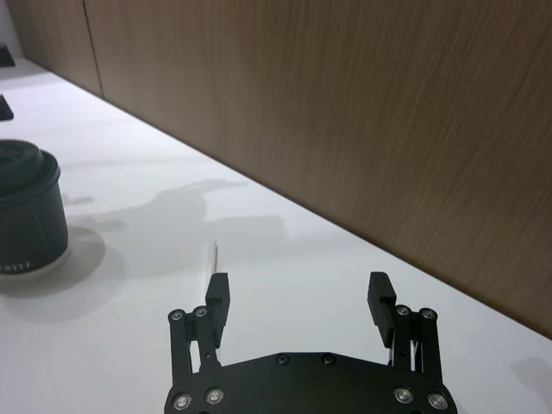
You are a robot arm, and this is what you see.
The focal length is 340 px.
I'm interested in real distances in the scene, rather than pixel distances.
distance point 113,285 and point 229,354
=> approx 12.7 centimetres
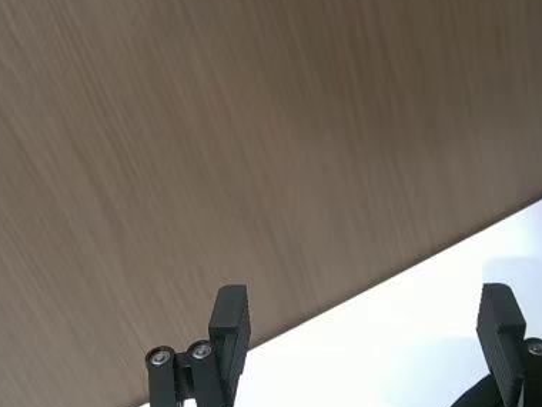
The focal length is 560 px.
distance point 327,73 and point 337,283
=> approx 16.0 centimetres
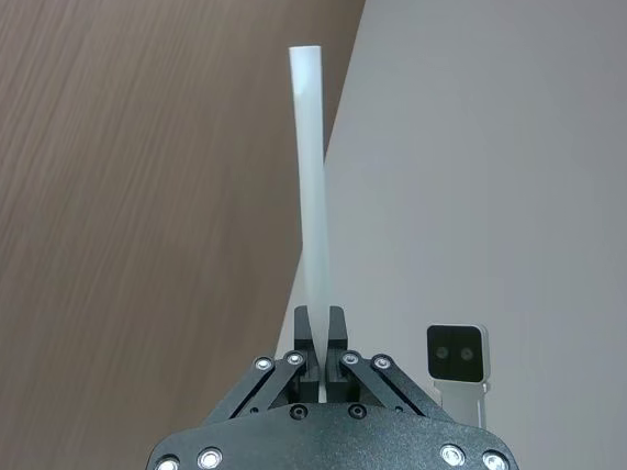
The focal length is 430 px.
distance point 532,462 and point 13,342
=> approx 70.1 centimetres
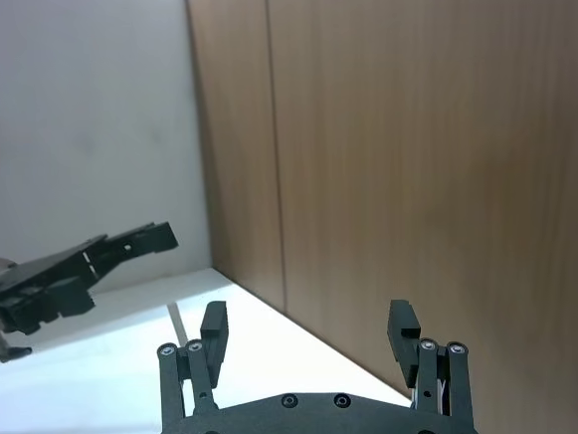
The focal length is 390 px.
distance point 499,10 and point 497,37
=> approx 2.0 centimetres
